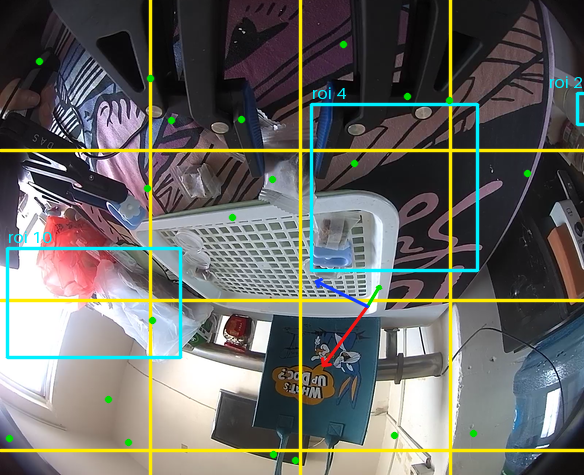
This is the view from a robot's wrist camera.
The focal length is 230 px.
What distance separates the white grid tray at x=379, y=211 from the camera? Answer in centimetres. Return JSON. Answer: {"value_cm": 15.3}
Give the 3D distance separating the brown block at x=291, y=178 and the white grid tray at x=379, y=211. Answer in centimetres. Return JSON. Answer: {"value_cm": 7.3}
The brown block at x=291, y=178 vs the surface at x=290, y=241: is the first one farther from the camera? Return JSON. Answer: {"value": false}
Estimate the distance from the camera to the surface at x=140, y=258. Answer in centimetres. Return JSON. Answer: {"value_cm": 40.1}
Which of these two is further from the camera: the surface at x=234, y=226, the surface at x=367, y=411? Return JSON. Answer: {"value": "surface at x=367, y=411"}
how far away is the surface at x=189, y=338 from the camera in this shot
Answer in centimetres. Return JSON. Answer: {"value_cm": 49.4}
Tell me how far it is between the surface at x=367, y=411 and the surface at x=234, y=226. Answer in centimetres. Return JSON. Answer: {"value_cm": 43.2}
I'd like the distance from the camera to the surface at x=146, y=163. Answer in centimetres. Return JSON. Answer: {"value_cm": 19.7}
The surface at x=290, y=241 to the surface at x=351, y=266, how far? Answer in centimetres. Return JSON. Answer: {"value_cm": 8.2}
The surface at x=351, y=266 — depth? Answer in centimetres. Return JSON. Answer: {"value_cm": 26.2}
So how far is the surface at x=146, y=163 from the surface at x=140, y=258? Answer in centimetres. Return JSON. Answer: {"value_cm": 29.5}
